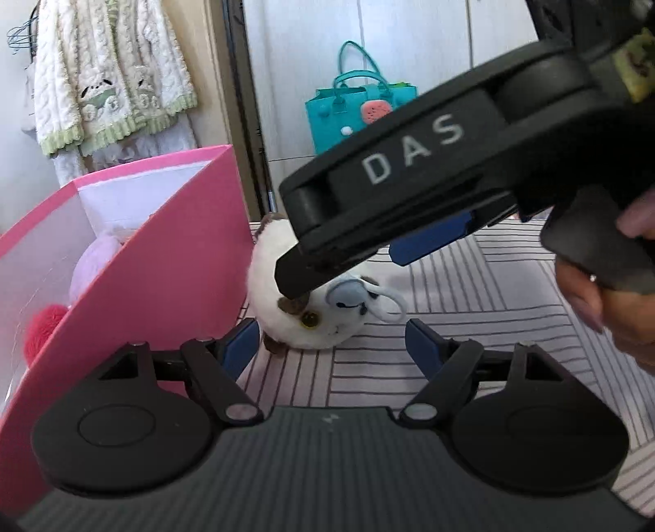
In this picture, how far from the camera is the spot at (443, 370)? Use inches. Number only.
3.0
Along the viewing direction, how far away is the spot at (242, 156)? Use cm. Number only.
111.2
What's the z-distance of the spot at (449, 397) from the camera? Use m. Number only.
0.063
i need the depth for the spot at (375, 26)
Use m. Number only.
0.694
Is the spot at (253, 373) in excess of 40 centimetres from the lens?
no
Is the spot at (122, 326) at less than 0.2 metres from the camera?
yes
